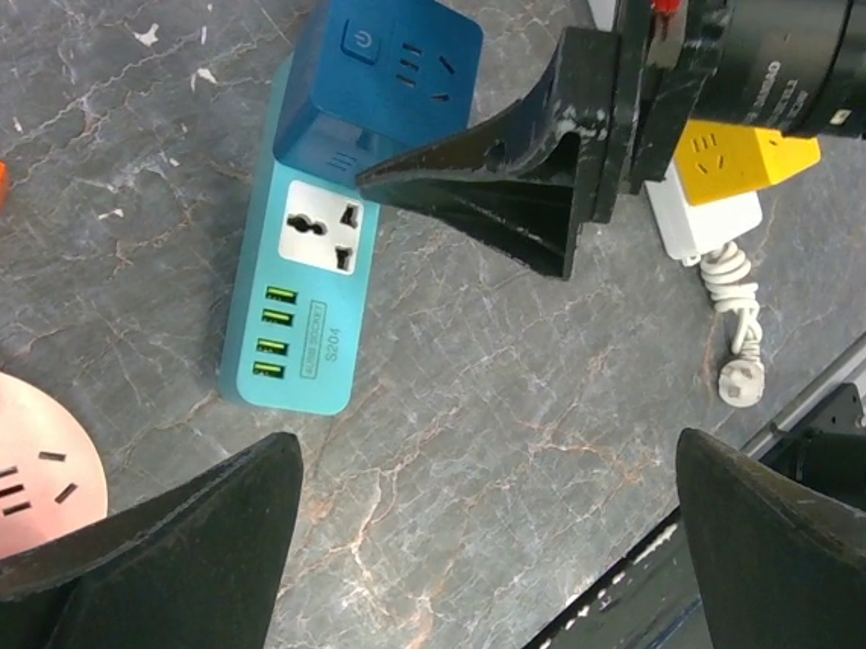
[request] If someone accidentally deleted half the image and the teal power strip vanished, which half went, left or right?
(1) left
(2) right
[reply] 1
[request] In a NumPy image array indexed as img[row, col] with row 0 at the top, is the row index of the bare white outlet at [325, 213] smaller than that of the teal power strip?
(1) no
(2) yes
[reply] 2
